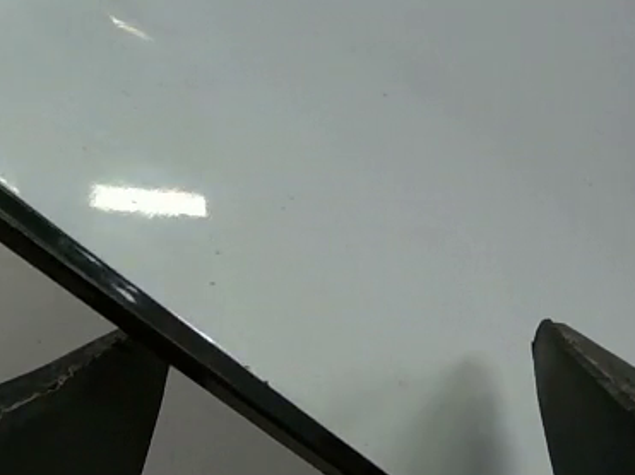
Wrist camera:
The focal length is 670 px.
Relative to the camera, the spot at pixel 379,335 sits at a depth of fourteen centimetres.
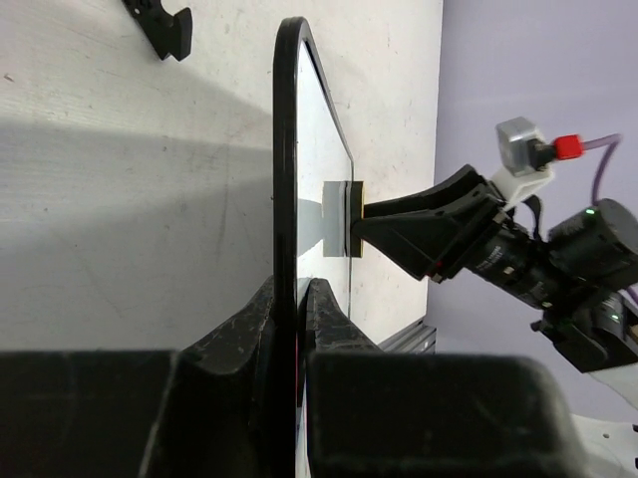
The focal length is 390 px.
Relative to the camera, the spot at pixel 285,181 sits at a depth of ten centimetres.
